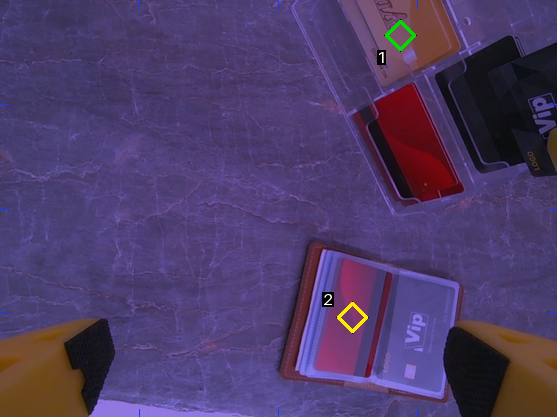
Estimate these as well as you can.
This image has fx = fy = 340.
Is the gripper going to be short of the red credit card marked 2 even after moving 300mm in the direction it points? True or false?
False
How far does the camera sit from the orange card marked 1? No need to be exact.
Around 254mm
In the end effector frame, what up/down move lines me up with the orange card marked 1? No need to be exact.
Up 79mm
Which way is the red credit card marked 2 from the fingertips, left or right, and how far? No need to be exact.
Right 58mm
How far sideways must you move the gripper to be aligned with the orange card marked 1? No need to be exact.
Right 90mm
